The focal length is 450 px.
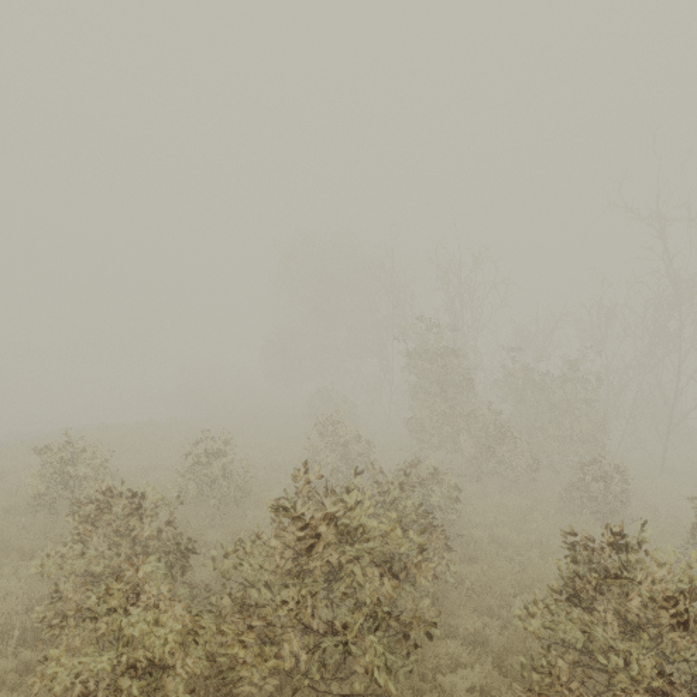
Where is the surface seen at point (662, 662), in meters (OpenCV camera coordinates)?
(3.34, 3.34, 4.48)

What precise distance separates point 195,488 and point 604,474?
41.2 ft

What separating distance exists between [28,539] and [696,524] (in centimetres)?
1395

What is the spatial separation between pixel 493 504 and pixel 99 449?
11.2 metres

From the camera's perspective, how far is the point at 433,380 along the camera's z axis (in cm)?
1745

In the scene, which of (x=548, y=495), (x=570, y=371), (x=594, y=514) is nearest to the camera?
(x=594, y=514)

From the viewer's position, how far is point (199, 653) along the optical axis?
16.1 ft

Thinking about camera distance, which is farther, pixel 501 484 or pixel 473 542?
pixel 501 484

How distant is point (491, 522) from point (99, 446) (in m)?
10.8

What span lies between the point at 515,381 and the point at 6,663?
61.9ft

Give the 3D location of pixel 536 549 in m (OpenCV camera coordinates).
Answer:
(4.65, 4.98, 10.66)

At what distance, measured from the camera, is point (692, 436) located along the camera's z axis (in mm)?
28938

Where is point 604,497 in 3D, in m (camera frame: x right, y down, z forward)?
(8.16, 4.77, 13.76)

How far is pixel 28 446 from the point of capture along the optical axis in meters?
16.0

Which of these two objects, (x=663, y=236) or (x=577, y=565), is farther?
(x=663, y=236)

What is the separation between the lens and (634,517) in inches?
564

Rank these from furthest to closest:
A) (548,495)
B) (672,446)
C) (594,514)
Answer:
(672,446) → (548,495) → (594,514)

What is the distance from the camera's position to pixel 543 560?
10.2 meters

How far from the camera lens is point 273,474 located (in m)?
15.5

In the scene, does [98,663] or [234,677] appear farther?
[234,677]

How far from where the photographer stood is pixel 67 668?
4403mm

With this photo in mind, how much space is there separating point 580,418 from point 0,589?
1954 centimetres
